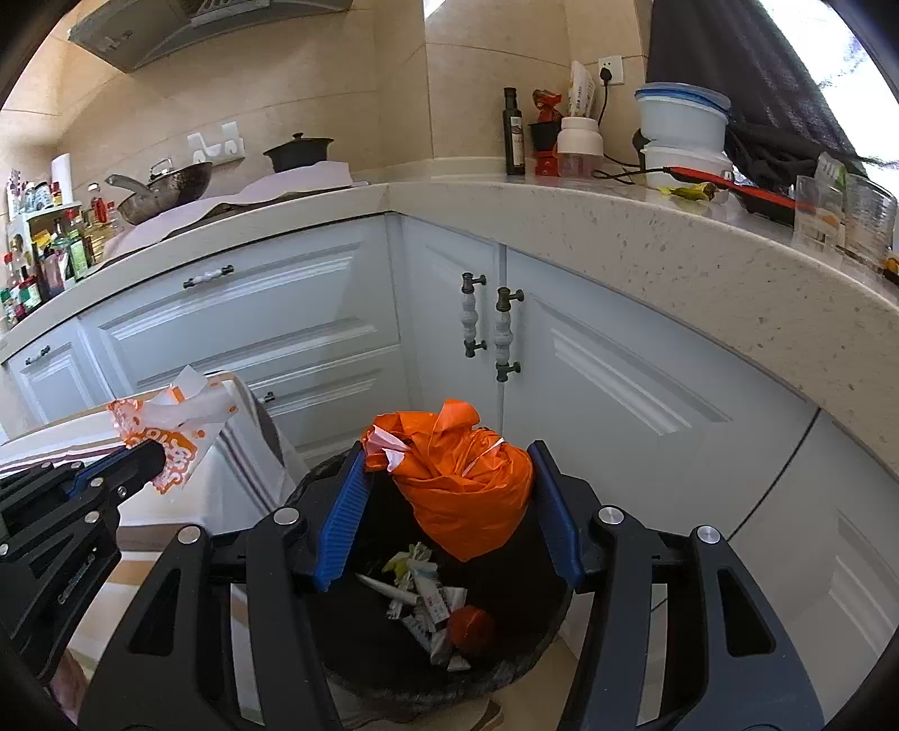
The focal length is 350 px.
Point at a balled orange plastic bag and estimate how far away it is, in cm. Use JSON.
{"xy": [466, 483], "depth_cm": 9.2}
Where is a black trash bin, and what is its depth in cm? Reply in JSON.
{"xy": [366, 650], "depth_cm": 26.3}
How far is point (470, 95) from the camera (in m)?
0.65
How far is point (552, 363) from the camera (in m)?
0.35
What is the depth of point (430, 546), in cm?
39.9
